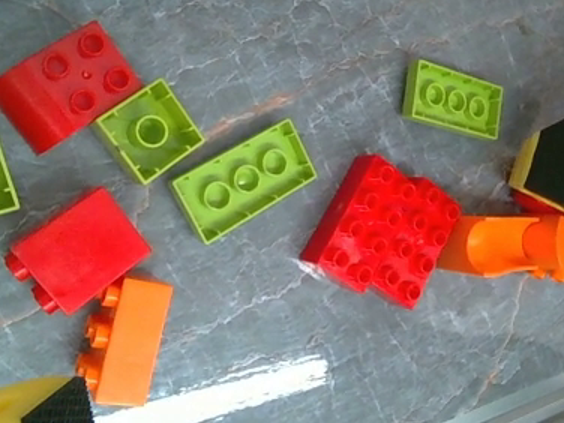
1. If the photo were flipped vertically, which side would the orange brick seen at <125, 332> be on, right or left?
left
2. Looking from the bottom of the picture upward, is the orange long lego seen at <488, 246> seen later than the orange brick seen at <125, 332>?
yes
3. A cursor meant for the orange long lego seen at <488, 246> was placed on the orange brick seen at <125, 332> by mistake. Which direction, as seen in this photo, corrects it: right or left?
right
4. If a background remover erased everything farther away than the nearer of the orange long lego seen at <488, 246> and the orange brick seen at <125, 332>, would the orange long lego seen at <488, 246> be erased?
yes
